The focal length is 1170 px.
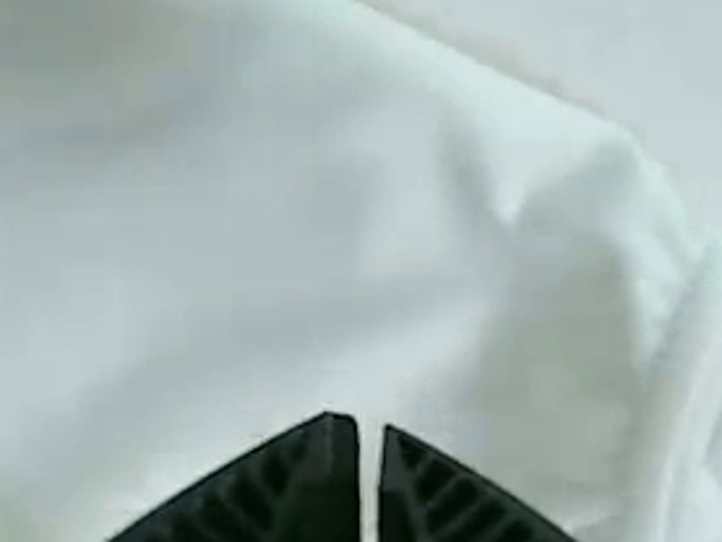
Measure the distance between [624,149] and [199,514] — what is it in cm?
12.4

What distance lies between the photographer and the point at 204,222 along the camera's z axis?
20.5 centimetres

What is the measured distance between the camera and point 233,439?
20.7cm

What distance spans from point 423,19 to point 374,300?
5.0 centimetres

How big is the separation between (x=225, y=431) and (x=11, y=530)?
0.04 metres

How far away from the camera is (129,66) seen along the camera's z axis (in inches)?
8.00

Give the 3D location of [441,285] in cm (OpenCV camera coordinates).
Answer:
(1.4, 0.3, 20.9)

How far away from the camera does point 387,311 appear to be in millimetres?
209

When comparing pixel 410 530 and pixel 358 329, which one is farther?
pixel 358 329

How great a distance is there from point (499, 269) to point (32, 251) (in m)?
0.08

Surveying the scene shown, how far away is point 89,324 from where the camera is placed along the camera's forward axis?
20.4 centimetres

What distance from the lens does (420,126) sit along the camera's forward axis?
0.682 feet

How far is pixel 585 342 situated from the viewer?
212mm

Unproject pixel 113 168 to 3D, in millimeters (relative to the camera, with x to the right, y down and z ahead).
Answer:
(-42, -18, 203)

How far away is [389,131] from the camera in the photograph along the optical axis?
20.7 centimetres

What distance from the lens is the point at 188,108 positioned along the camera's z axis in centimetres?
20.4

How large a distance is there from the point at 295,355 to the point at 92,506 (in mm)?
43

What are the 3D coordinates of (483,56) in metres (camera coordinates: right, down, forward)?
(0.022, -0.038, 0.209)
